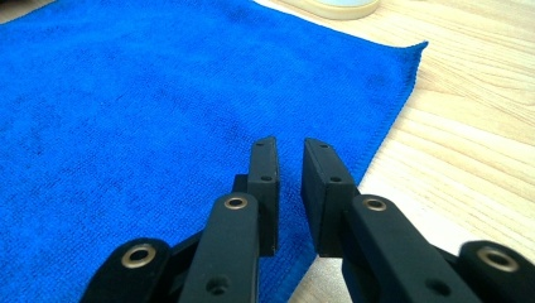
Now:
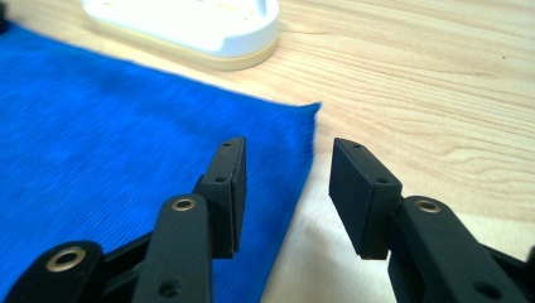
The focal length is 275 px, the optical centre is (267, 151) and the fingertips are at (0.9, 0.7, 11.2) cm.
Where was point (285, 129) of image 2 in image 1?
[388, 64]
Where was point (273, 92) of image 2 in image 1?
[376, 38]
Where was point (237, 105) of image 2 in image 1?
[345, 43]
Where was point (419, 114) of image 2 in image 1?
[510, 73]
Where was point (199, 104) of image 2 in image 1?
[312, 39]
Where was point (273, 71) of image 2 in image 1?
[374, 24]
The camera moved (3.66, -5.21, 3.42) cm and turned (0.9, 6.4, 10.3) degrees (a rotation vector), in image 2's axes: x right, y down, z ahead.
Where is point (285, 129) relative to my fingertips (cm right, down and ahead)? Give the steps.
Match in image 1: (388, 64)
Lens distortion: small
Without the rotation = (388, 64) rotated by (-0.9, -6.4, -10.3) degrees = (336, 55)
Disparity in y = 55 - 129 = -74 px
Pixels from centre = 55 - 151 = -96 px
Depth = (focal length · move down - pixels from centre · move ahead) / disparity = (275 · (-5.21) - (-96) · 3.42) / (-74) = (-1432.75 - (-328.32)) / (-74) = -1104.43 / (-74) = 14.9 cm
Right of the camera = (x - centre x) · depth / focal length = (285 - 267) · 14.9 / 275 = 1.0 cm
Down from the camera = (y - centre y) · depth / focal length = (129 - 151) · 14.9 / 275 = -1.2 cm
Offset = (right, down, depth) - fingertips = (1.0, -1.2, 14.9) - (0.9, 0.7, 11.2) = (0.1, -1.9, 3.7) cm
Between the fingers? no
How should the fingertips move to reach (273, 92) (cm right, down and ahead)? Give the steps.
Match in image 1: (376, 38)
Lens distortion: small
Without the rotation = (376, 38) rotated by (-0.9, -6.4, -10.3) degrees = (321, 32)
Disparity in y = 32 - 92 = -60 px
Pixels from centre = 32 - 151 = -119 px
Depth = (focal length · move down - pixels from centre · move ahead) / disparity = (275 · (-5.21) - (-119) · 3.42) / (-60) = (-1432.75 - (-406.98)) / (-60) = -1025.77 / (-60) = 17.1 cm
Right of the camera = (x - centre x) · depth / focal length = (273 - 267) · 17.1 / 275 = 0.4 cm
Down from the camera = (y - centre y) · depth / focal length = (92 - 151) · 17.1 / 275 = -3.7 cm
Offset = (right, down, depth) - fingertips = (0.4, -3.7, 17.1) - (0.9, 0.7, 11.2) = (-0.5, -4.4, 5.9) cm
Between the fingers? no
